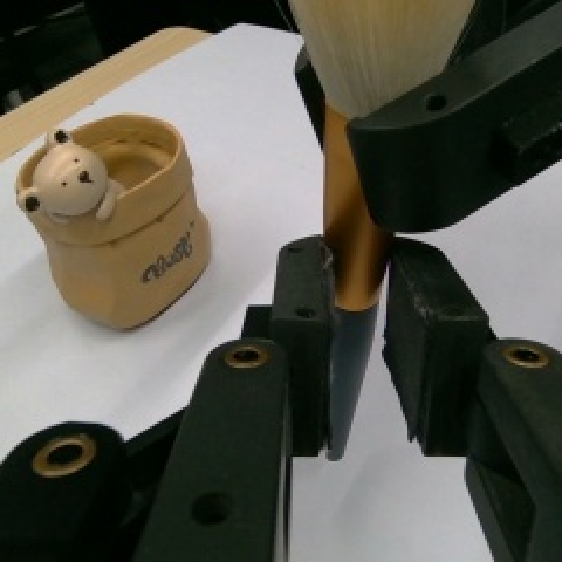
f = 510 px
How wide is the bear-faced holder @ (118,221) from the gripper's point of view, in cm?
7.2cm

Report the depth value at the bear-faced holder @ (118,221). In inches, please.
Maybe 8.5in.

